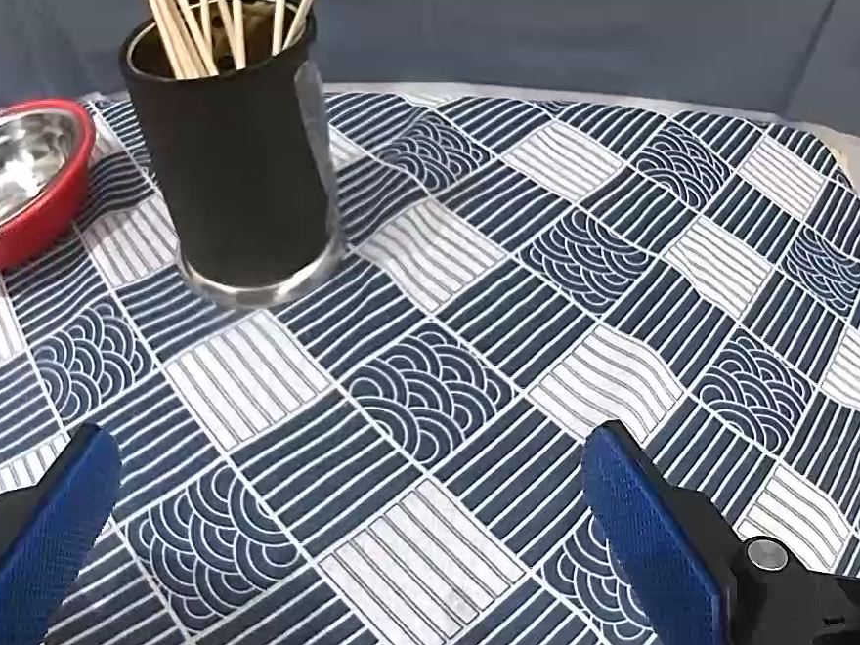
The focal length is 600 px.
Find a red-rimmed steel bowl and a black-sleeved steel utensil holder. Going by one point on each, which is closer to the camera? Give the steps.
Red-rimmed steel bowl: pixel (0, 193), depth ≈ 46.3 cm
Black-sleeved steel utensil holder: pixel (238, 145), depth ≈ 29.8 cm
Depths: 29.8 < 46.3
Closer: black-sleeved steel utensil holder
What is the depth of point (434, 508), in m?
0.288
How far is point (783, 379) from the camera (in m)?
0.309
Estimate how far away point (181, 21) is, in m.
0.324
